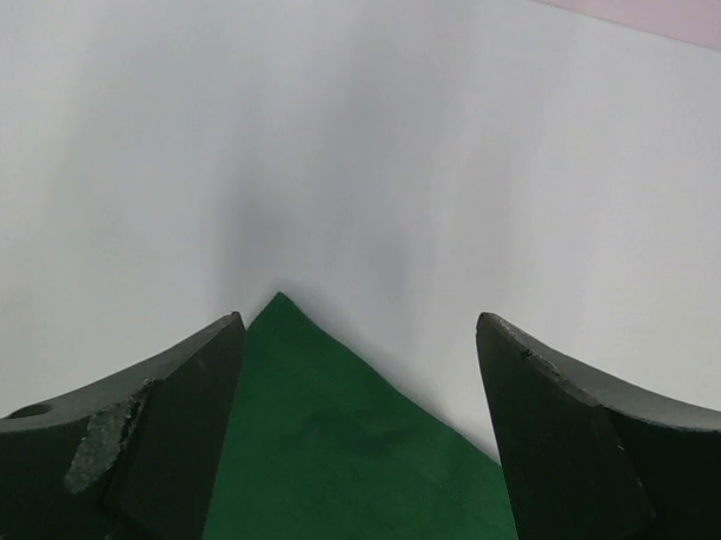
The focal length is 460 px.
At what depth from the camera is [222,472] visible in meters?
0.203

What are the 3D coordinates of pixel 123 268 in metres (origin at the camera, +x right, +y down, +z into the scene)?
(-0.108, -0.001, 0.208)

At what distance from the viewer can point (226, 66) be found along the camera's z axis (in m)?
0.214

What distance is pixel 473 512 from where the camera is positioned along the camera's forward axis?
0.209m

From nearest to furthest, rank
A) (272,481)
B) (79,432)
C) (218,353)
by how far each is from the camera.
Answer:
1. (79,432)
2. (218,353)
3. (272,481)

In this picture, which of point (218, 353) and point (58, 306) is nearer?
point (218, 353)

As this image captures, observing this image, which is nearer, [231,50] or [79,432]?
[79,432]

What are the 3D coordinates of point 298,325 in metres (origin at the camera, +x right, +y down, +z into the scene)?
(-0.028, 0.025, 0.209)

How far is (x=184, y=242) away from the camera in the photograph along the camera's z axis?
0.210m

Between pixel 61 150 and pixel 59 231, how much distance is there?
3.8cm

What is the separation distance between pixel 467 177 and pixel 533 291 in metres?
0.062

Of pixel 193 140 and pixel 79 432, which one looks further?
pixel 193 140

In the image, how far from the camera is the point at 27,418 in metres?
0.068

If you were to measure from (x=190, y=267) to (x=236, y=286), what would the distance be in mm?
23

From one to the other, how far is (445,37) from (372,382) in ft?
0.550

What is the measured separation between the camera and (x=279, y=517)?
205mm

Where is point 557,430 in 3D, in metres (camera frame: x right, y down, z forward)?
(0.038, 0.031, 0.088)

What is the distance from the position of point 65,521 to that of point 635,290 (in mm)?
232

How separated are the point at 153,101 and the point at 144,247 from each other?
68mm

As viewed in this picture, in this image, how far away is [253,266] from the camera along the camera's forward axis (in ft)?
0.690

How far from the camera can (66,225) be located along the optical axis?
0.681 feet

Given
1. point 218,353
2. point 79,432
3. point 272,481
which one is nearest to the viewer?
point 79,432

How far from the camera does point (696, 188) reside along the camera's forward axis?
8.66 inches
